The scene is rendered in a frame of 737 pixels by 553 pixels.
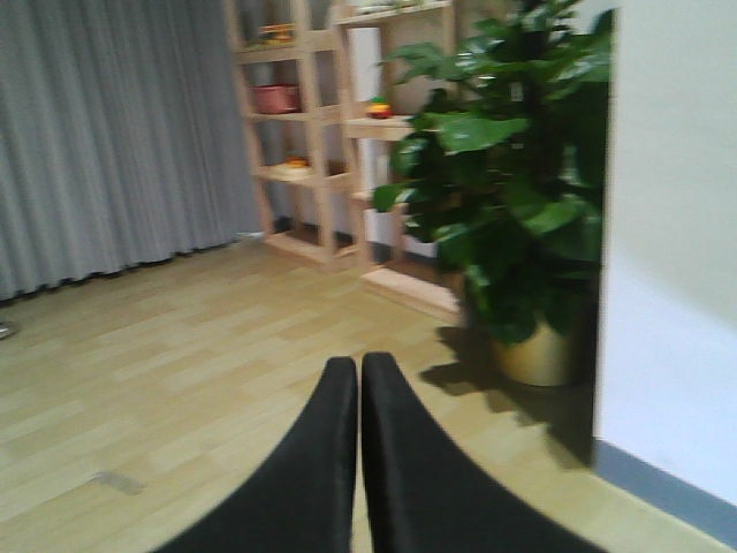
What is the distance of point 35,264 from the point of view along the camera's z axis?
294.1 cm

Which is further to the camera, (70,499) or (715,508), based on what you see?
(70,499)

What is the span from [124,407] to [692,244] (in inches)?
68.23

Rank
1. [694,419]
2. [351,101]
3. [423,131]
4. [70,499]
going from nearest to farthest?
[694,419] < [70,499] < [423,131] < [351,101]

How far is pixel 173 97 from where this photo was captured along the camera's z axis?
3217 millimetres

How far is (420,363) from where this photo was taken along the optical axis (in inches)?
81.66

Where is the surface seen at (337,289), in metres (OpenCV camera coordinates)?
(-0.094, 0.179, 2.780)

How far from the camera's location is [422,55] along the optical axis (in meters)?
1.654

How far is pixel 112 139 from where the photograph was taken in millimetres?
3051

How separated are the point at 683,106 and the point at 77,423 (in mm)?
1892

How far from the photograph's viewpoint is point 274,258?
328.4 cm

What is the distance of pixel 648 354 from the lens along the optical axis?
1280mm

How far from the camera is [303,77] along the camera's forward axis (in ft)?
9.114

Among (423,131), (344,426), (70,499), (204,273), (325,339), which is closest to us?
(344,426)

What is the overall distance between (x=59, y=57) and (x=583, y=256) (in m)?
2.651

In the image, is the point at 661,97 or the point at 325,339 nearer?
the point at 661,97

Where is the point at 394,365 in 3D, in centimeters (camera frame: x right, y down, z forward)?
(0.7, 2.2, 11.1)

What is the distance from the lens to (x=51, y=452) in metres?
1.731

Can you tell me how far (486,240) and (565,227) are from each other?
240 mm

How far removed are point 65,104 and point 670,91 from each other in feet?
9.061

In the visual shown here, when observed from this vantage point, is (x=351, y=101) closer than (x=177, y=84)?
Yes

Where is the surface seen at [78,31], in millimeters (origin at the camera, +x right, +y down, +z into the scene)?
(-1388, -1103, 2872)

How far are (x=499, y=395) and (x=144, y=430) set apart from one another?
1.129 meters
